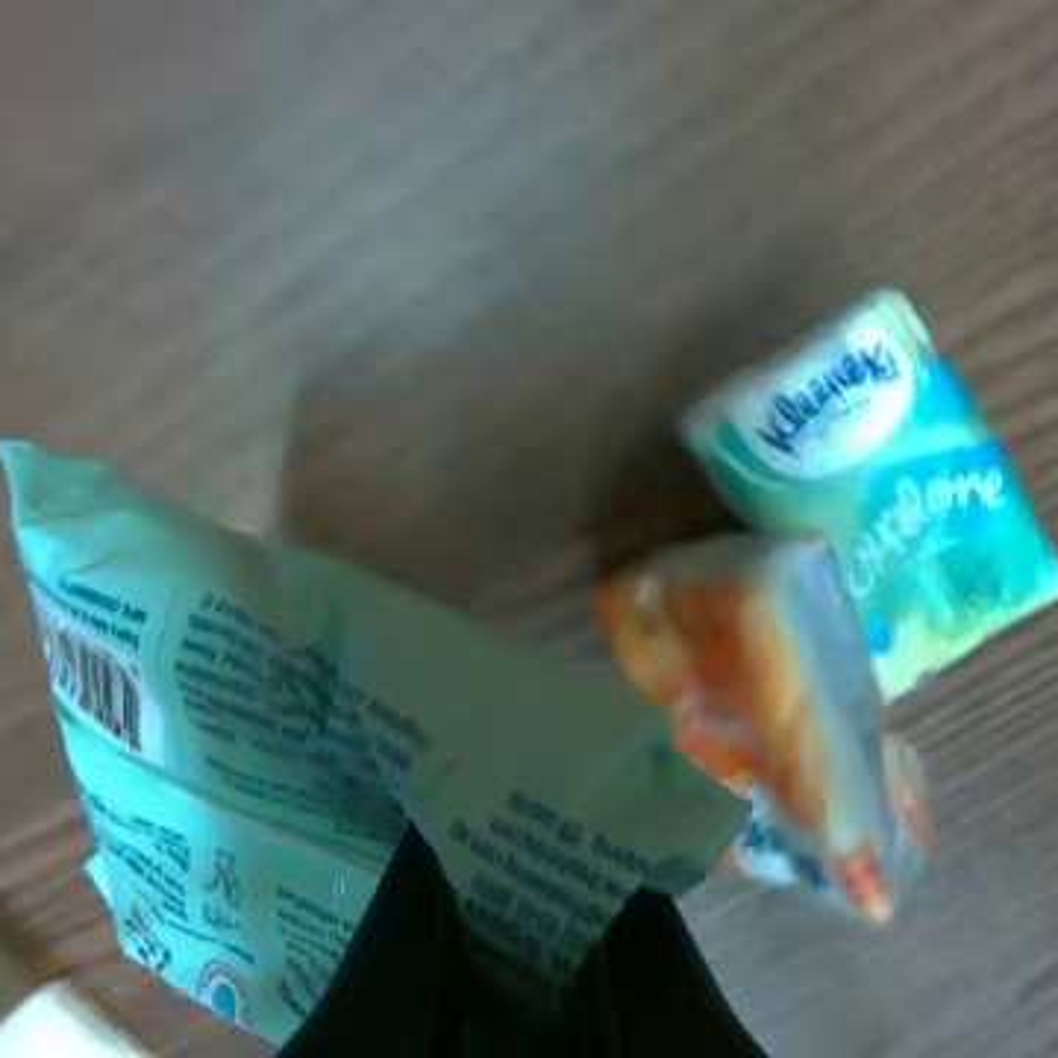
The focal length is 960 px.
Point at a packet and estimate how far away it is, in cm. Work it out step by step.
Pixel: (841, 442)
Opposite edges: (785, 353), (974, 644)
Apparent size = sqrt((974 - 785)**2 + (644 - 353)**2) = 347 px
Actual size ~ 7.2 cm
Depth = focal length * actual size / apparent size = 960 * 7.2 / 347 = 19.9 cm
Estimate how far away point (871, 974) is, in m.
0.245
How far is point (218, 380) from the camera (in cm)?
21.0
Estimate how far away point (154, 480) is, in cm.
21.4
